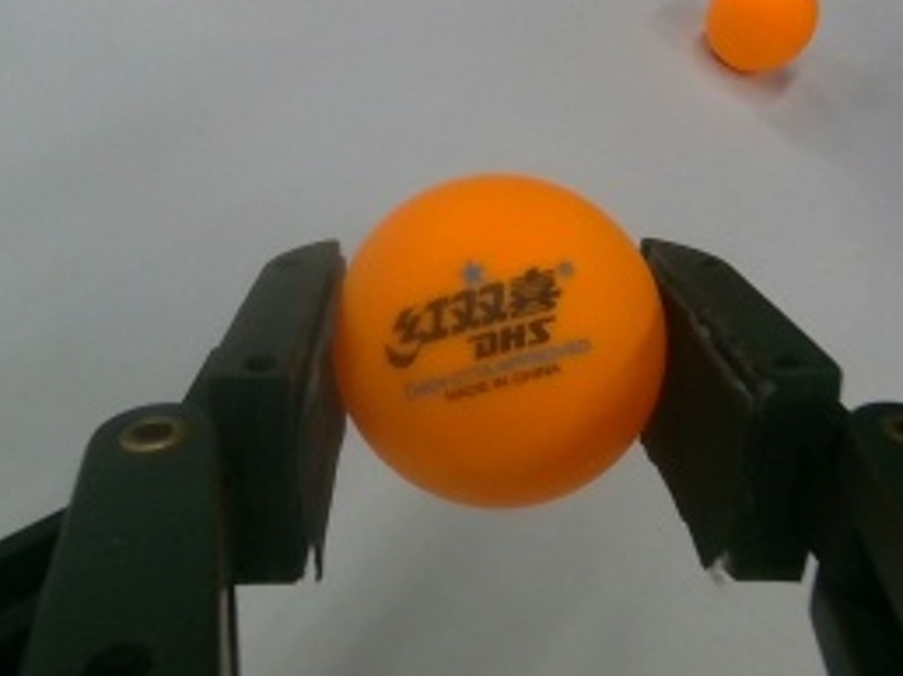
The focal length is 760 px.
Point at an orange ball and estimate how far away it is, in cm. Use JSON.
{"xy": [502, 313], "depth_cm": 6.9}
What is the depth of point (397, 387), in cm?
7.9
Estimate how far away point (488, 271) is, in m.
0.070
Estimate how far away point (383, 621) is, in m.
0.162
